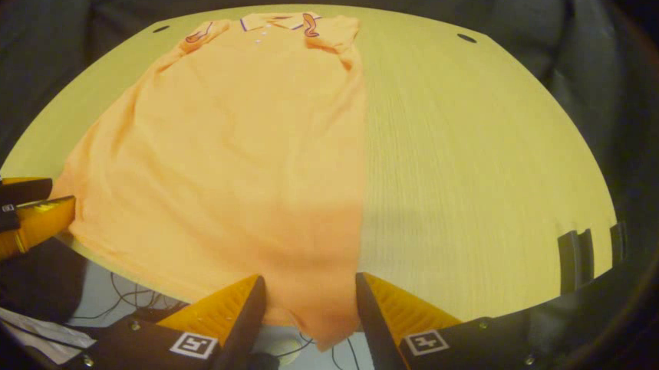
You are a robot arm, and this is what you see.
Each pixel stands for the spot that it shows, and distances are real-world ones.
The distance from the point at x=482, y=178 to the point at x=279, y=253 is 8 inches.
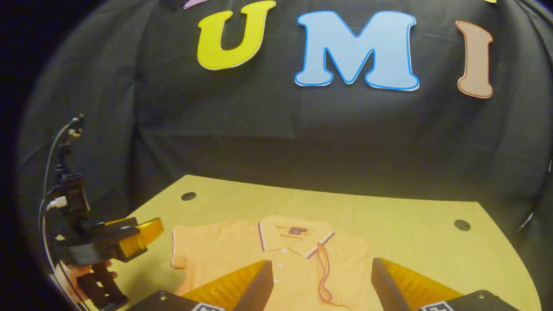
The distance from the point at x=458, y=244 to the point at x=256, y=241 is 19 inches.
